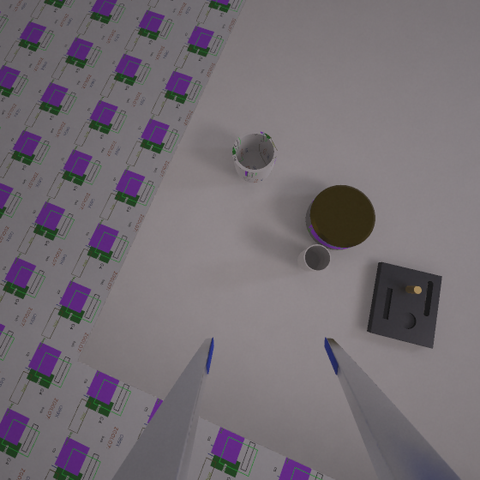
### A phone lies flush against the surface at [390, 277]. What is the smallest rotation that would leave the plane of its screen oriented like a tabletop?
0 degrees

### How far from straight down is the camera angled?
9 degrees

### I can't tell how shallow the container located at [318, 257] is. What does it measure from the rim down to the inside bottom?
43mm

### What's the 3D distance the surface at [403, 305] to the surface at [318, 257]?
124mm

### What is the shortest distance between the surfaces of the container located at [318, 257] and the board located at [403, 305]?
79mm

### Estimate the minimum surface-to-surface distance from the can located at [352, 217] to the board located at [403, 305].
40mm

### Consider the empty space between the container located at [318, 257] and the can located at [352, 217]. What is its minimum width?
11mm

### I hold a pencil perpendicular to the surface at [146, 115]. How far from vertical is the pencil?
0 degrees

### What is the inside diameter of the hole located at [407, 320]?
21mm

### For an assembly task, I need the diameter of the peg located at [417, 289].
10mm

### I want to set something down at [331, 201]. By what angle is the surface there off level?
0 degrees

